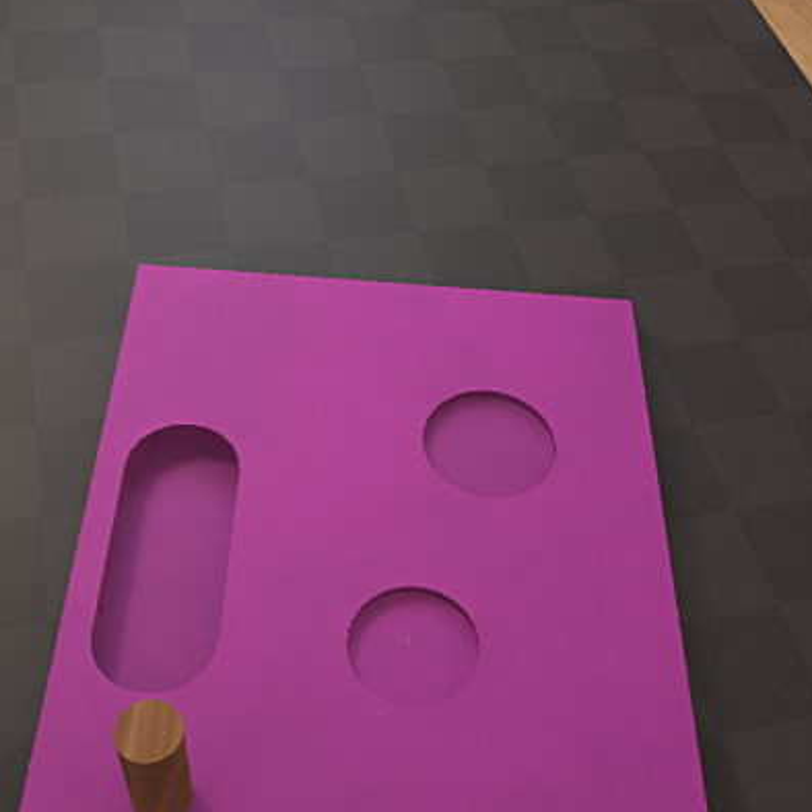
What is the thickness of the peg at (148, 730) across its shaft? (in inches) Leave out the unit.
0.6
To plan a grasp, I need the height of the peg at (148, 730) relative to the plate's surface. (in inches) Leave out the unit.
1.5
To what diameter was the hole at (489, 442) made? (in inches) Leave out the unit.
1.6
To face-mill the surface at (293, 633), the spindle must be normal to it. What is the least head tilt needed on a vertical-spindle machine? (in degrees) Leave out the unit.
0
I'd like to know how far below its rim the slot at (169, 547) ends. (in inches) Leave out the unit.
0.3
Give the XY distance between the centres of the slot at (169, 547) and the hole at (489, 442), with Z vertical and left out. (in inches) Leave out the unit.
4.0
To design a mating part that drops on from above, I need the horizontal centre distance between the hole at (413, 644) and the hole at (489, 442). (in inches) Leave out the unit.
2.9
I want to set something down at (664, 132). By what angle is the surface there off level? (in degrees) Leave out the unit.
0
